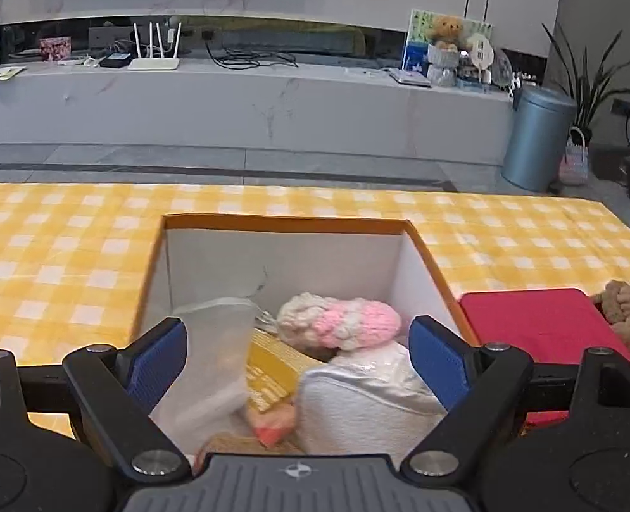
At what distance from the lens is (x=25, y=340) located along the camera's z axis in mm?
364

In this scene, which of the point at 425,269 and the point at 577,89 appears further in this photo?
the point at 577,89

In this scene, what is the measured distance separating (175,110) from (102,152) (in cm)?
31.7

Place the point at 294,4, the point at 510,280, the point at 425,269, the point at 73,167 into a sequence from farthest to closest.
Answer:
1. the point at 294,4
2. the point at 73,167
3. the point at 510,280
4. the point at 425,269

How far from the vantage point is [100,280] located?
448 mm

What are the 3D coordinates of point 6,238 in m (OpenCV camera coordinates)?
(-0.369, -0.013, 0.480)

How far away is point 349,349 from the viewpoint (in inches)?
13.82

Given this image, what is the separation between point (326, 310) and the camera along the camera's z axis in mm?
368

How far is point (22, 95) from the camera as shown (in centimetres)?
148.1

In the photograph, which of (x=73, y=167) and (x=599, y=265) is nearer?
(x=599, y=265)

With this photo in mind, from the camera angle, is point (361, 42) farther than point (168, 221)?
Yes

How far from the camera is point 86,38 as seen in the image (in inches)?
63.80

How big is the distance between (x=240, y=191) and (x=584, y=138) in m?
1.734

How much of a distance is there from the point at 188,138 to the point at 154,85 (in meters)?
0.239

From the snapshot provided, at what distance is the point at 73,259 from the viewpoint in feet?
1.529

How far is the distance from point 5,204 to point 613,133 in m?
2.633

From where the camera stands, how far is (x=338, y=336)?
0.350 meters

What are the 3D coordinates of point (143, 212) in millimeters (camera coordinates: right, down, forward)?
(-214, -51, 563)

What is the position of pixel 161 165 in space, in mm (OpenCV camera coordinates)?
(-529, -307, 1554)

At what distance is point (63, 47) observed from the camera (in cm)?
160.3

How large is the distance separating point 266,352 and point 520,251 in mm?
403

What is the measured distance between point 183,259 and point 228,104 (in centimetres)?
136.9

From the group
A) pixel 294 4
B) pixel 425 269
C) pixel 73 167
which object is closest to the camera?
pixel 425 269
